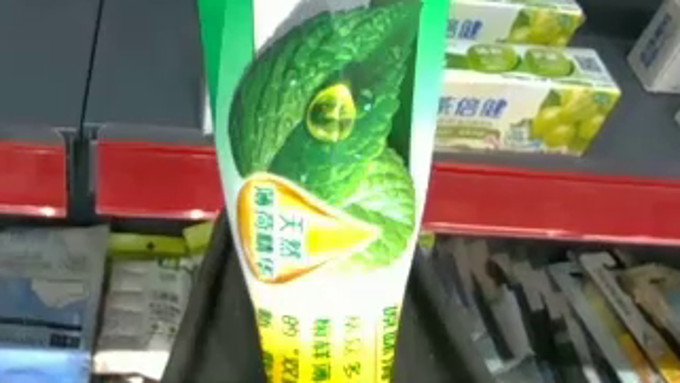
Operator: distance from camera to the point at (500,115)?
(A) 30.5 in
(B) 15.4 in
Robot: (B) 15.4 in
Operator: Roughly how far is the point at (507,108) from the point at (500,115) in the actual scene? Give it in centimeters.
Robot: 0.5 cm
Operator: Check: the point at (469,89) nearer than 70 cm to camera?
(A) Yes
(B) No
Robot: (A) Yes
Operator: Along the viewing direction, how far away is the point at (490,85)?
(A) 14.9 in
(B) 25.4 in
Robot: (A) 14.9 in
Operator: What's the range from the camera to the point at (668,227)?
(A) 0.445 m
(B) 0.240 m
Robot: (A) 0.445 m
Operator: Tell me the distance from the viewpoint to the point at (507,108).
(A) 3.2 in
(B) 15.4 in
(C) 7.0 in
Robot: (B) 15.4 in
